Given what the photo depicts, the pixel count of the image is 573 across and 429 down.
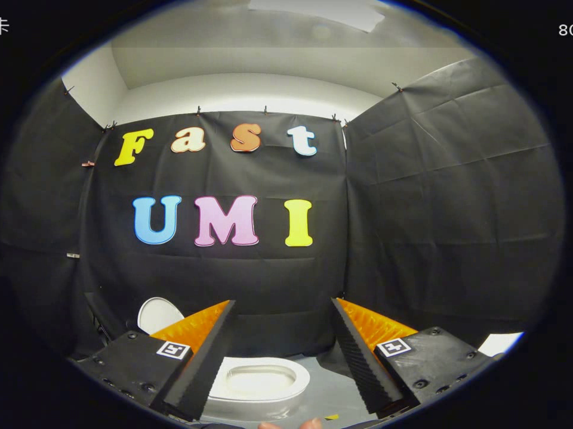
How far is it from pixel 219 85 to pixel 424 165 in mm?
1735

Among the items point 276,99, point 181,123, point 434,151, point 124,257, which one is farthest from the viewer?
point 276,99

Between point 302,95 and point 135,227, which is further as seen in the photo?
point 302,95

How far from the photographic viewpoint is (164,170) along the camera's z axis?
999 millimetres

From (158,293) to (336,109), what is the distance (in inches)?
83.53

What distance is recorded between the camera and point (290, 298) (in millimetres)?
1043

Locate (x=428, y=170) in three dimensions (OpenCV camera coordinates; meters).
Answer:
(0.655, -0.240, 0.685)

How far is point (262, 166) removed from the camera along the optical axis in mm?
1164

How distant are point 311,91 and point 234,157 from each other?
112.8 cm

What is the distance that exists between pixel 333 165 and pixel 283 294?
100.6cm

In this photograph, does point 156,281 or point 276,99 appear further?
point 276,99

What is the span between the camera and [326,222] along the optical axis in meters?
1.18

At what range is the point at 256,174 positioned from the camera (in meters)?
1.15

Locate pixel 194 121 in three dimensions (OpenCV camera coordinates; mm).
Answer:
(-664, -774, 1115)

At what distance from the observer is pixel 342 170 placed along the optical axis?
1.25 metres

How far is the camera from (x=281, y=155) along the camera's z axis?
1.20 meters

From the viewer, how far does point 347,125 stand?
1.27 metres
